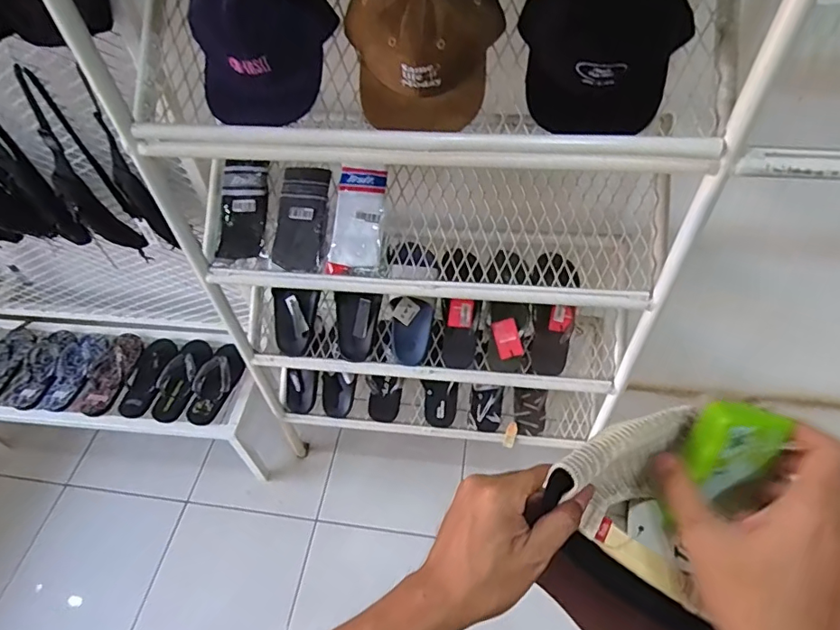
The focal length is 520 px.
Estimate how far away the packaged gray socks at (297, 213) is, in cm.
96.3
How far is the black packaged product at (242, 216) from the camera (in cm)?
98.8
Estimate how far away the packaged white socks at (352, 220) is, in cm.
95.3
